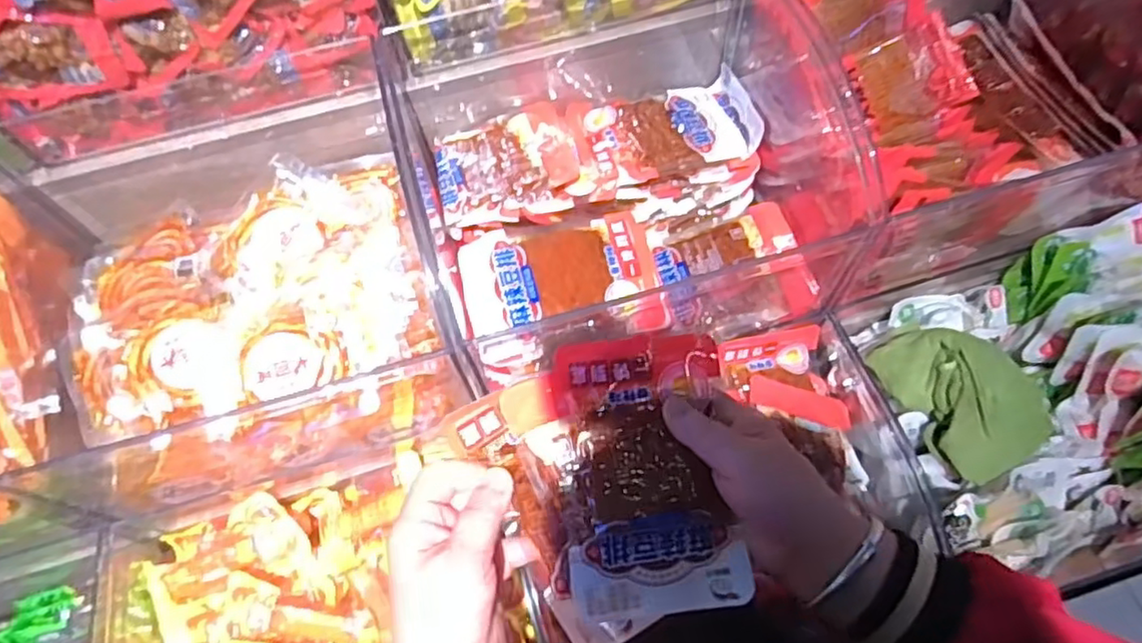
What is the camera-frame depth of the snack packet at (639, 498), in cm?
35.4
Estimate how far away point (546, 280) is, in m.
0.482
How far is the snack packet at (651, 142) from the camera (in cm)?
58.6
